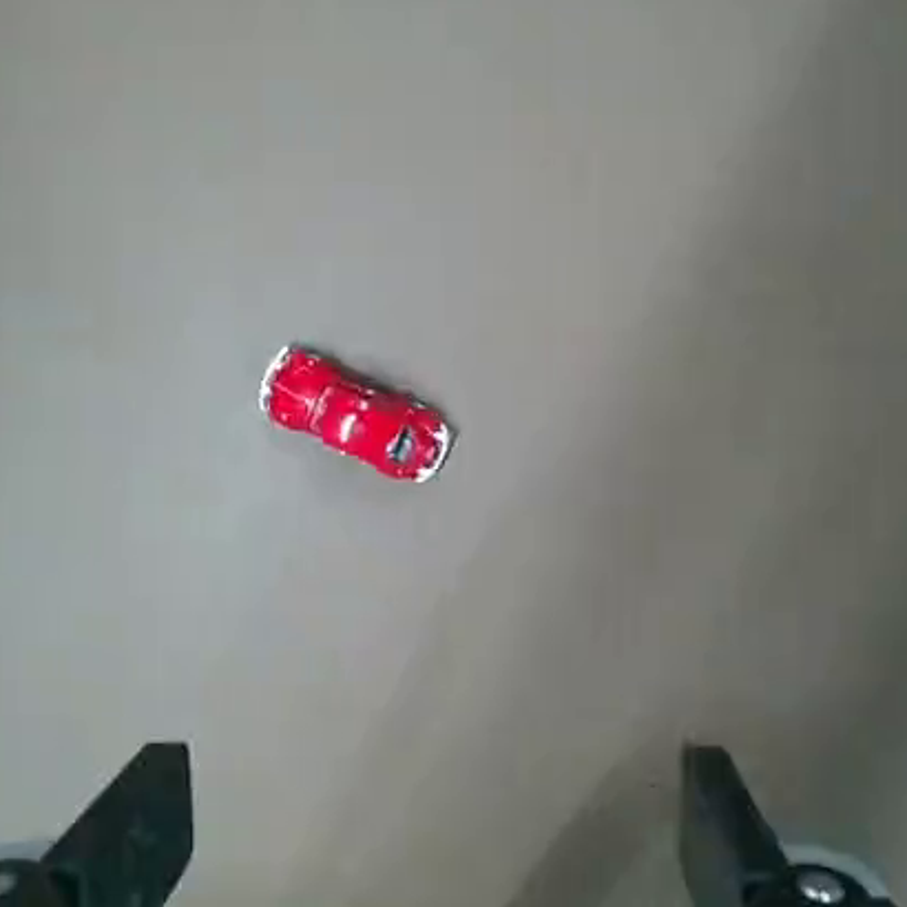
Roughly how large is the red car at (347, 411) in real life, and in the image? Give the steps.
Real size ≈ 11.7 cm
Edges: (267, 373), (442, 457)
Apparent size = √((442 − 267)² + (457 − 373)²) = 194 px
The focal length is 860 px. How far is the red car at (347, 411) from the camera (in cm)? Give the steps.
Depth = focal length × real size ÷ apparent size = 860 × 11.7 ÷ 194 = 51.9 cm
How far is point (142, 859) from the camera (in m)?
0.12
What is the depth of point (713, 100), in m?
0.49
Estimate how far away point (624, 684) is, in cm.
56.3
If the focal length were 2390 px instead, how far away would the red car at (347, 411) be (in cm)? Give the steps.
Depth = focal length × real size ÷ apparent size = 2390 × 11.7 ÷ 194 = 144.1 cm
